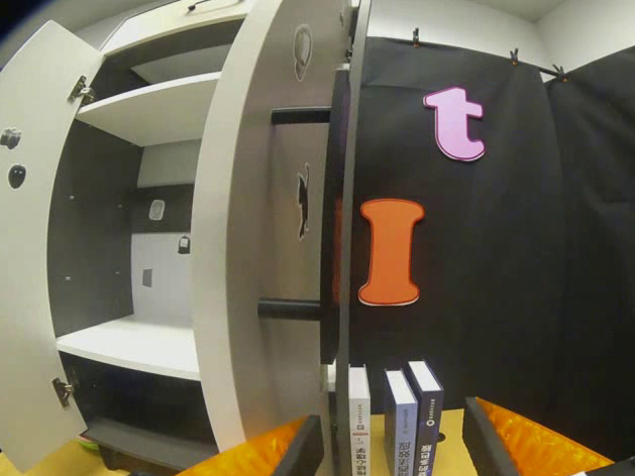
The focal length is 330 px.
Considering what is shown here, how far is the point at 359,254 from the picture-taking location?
0.816 m

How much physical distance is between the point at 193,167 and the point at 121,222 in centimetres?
21.1

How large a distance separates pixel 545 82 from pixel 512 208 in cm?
63.3

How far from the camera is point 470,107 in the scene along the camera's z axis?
0.830 metres

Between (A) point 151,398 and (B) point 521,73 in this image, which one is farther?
(B) point 521,73

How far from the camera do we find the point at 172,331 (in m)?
0.556

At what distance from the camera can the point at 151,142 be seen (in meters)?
0.654

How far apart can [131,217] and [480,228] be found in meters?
0.887

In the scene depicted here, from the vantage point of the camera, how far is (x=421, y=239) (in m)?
0.808

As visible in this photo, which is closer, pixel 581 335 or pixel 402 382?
pixel 402 382

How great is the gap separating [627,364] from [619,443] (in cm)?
29.6

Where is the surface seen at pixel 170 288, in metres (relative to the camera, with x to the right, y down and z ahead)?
(-0.338, 0.118, 0.667)

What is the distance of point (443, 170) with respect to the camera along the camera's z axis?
32.25 inches

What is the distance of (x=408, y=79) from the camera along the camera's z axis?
862mm

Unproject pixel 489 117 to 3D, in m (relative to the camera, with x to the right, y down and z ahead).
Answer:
(0.498, -0.441, 0.825)

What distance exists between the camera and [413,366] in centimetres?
56.8

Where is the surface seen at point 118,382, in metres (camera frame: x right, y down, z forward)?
(-0.468, 0.334, 0.551)

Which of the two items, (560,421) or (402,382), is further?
(560,421)

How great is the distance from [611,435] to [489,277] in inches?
27.61

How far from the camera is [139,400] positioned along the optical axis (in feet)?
1.807

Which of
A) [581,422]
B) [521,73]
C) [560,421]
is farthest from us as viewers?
[521,73]

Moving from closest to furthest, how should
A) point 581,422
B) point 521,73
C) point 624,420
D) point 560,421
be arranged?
1. point 624,420
2. point 581,422
3. point 560,421
4. point 521,73

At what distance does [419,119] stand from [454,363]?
0.800 metres
